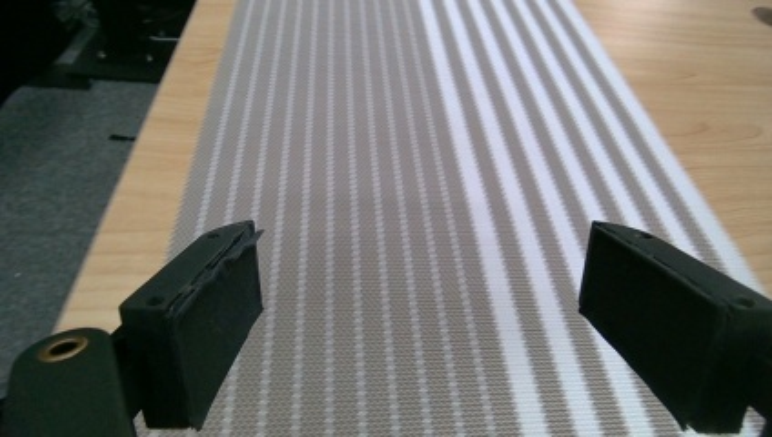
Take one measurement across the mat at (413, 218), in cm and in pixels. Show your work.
Actual span ≈ 30.2 cm
Edge pixels: (177, 218), (716, 218)
Span in the image = 716 - 177 = 539 px
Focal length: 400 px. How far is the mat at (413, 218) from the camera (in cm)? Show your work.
Distance from the camera = focal length · actual span / span in the image = 400 · 30.2 / 539 = 22.4 cm
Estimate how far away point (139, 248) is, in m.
0.186
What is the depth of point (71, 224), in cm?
92.3
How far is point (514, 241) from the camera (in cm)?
20.8
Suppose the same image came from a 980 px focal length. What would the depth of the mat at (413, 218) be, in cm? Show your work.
Distance from the camera = focal length · actual span / span in the image = 980 · 30.2 / 539 = 54.9 cm
